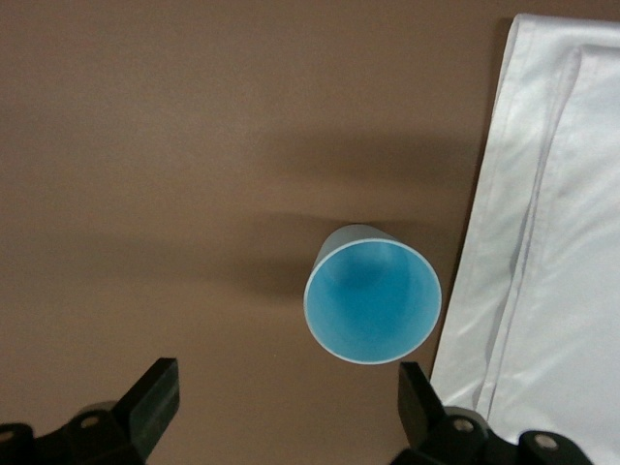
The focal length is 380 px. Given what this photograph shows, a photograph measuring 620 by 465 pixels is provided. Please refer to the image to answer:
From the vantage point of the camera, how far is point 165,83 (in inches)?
10.24

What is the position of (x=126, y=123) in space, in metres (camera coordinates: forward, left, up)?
(0.266, 0.133, 0.081)

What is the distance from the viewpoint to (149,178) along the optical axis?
27.6cm

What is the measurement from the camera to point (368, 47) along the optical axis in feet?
0.84

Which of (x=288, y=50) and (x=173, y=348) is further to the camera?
(x=173, y=348)

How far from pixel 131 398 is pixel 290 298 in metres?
0.19

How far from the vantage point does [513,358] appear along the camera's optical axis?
309 mm

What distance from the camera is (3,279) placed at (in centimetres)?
29.4

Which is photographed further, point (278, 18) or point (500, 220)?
point (500, 220)

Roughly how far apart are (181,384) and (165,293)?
0.08m

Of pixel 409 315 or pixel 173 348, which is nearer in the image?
pixel 409 315

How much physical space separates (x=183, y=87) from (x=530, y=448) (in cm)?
27.1

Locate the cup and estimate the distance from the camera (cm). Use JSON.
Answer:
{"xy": [373, 305], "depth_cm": 27.5}

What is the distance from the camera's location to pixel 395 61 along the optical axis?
257mm

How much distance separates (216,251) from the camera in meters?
0.29

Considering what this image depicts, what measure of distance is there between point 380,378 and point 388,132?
0.20 meters

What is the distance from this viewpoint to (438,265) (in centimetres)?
29.3

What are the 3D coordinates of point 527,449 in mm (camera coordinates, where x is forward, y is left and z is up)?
(94, -54, -54)
